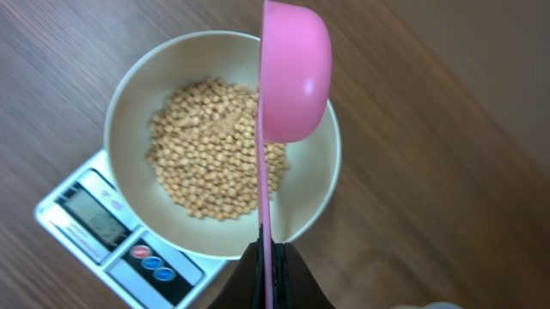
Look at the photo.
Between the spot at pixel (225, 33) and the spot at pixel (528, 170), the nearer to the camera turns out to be the spot at pixel (225, 33).
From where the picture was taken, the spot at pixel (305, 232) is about 12.0 inches away.
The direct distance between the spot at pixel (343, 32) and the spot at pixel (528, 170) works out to 13.8 inches.
